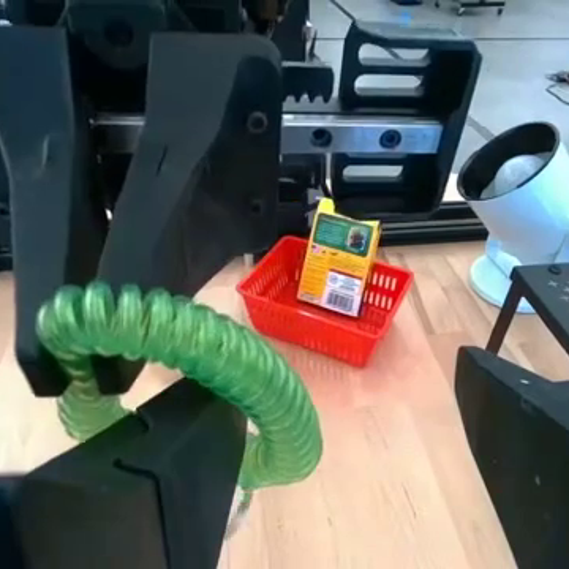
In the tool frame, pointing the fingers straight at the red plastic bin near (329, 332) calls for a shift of 0.7 cm to the right and 16.1 cm down.
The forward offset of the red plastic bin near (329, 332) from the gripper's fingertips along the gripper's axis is 34.6 cm.
